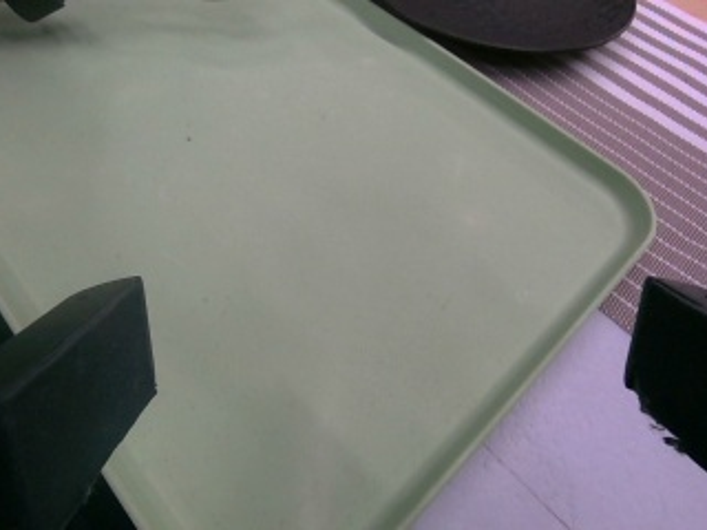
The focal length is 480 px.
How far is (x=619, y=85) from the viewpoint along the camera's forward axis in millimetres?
320

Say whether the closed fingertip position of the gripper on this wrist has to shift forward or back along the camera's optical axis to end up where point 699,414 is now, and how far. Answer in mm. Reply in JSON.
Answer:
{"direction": "back", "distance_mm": 34}

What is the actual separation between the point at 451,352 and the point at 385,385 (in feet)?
0.105

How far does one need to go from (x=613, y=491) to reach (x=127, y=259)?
21.5cm

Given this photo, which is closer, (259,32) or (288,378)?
(288,378)

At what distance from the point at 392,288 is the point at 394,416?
5.6 cm

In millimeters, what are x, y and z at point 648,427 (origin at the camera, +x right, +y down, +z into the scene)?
(119, 66, 196)

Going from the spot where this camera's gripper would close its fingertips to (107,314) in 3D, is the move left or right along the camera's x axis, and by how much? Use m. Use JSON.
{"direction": "left", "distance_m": 0.045}

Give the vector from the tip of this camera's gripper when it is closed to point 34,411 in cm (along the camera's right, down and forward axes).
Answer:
(-4.5, 1.1, -5.6)

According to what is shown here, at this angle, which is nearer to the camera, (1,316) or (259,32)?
(1,316)

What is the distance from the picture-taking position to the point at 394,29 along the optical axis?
1.008 feet

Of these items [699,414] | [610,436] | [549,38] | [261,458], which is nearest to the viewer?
[699,414]

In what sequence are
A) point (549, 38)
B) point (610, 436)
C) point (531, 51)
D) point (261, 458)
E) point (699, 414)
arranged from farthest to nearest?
point (549, 38), point (531, 51), point (610, 436), point (261, 458), point (699, 414)

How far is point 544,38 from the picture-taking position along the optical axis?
0.315 metres

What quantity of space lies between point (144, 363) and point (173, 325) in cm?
11.2

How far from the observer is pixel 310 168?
0.804 feet

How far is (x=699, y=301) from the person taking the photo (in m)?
0.081

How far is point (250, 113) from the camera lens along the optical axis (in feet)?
0.859

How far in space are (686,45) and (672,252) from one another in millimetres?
210

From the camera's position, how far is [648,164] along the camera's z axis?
281mm

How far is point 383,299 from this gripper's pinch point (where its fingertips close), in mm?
98

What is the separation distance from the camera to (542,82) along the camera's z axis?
0.310m

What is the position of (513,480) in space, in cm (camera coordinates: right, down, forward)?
(5.9, 7.9, 17.7)

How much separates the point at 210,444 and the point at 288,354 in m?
0.043

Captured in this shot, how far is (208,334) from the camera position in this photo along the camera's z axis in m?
0.191

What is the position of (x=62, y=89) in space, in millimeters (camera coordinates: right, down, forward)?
(-158, -95, 255)
